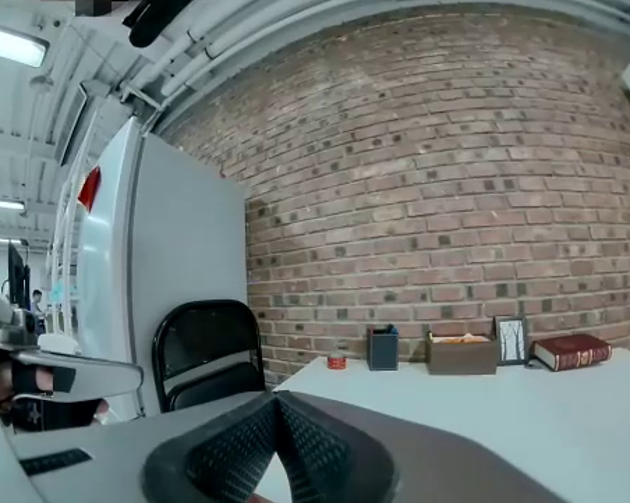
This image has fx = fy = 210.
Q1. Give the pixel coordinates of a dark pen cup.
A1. <382, 349>

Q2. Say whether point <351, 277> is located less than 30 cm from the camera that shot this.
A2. No

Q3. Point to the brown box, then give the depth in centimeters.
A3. <463, 351>, 50 cm

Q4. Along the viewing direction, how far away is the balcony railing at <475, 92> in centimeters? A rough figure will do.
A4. Not in the image

